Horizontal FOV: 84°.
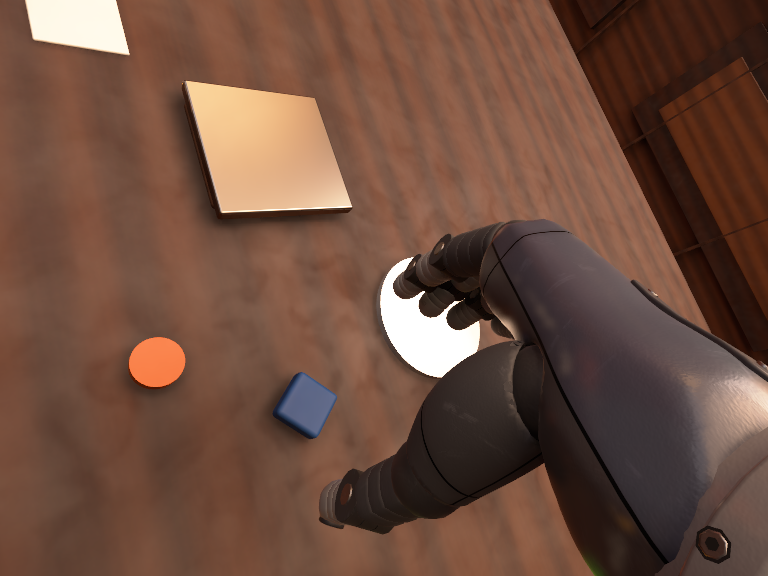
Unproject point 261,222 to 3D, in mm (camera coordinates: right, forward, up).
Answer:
(-84, 294, 45)

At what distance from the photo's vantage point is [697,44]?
1361 mm

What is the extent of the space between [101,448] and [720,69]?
1.769m

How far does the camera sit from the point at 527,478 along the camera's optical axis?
34.5 centimetres

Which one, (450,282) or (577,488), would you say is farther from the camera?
(450,282)

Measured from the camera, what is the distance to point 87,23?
0.273 metres

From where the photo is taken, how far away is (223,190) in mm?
270

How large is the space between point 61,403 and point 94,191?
0.384ft

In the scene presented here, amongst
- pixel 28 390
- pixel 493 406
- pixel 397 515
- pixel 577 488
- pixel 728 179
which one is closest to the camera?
pixel 577 488

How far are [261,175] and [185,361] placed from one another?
13.0cm

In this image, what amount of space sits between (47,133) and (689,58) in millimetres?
1765

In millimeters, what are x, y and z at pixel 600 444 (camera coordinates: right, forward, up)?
(36, 71, -26)

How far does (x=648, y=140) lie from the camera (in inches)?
58.59

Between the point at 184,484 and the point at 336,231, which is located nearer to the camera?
the point at 184,484

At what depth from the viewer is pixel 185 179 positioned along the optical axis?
275mm

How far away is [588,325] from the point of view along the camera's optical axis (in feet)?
0.283

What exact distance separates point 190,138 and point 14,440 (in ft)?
0.645

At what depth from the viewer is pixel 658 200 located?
151.0cm

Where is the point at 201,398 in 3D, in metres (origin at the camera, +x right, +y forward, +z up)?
(-0.100, 0.236, -0.061)

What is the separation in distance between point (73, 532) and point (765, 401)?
0.249 m

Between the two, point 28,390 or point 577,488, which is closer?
point 577,488

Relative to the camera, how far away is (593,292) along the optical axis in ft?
0.312

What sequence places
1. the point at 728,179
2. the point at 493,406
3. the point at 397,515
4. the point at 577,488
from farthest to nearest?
the point at 728,179
the point at 397,515
the point at 493,406
the point at 577,488
